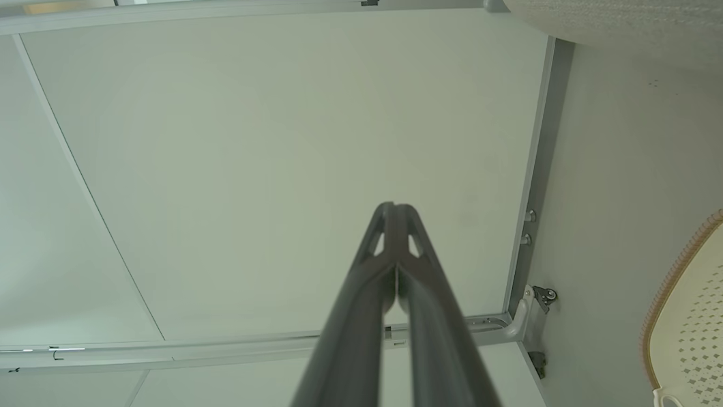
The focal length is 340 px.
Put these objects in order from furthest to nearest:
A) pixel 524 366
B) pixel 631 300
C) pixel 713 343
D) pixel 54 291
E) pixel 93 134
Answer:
1. pixel 54 291
2. pixel 524 366
3. pixel 93 134
4. pixel 631 300
5. pixel 713 343

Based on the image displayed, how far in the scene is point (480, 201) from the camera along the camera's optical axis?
3.027ft

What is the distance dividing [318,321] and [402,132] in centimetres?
68.4

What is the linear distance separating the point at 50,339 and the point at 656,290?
5.659ft

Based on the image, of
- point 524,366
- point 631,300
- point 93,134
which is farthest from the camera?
point 524,366

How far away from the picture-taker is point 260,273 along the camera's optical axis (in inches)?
40.93

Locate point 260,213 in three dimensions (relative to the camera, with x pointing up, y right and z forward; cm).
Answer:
(-2.7, -27.4, 93.5)

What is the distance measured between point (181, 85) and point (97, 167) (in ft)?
1.068

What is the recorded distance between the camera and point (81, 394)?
1035mm

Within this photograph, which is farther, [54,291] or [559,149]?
[54,291]

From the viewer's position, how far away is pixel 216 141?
0.836m

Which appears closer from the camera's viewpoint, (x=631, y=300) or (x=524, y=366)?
(x=631, y=300)

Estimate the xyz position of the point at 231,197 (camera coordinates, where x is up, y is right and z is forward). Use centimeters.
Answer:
(1.5, -34.3, 91.1)

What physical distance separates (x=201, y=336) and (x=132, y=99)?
0.787 m

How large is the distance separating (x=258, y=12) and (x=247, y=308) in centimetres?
85.5

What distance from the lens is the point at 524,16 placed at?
0.367 metres

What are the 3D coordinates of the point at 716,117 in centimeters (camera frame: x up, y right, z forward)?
(12.2, 50.9, 42.3)

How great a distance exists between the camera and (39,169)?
0.864 metres

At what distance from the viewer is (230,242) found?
3.222 ft

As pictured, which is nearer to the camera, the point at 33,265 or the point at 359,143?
the point at 359,143

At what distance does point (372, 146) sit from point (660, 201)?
59.8 cm

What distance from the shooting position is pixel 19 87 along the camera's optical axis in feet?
2.512

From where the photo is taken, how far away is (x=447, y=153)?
85.4 centimetres
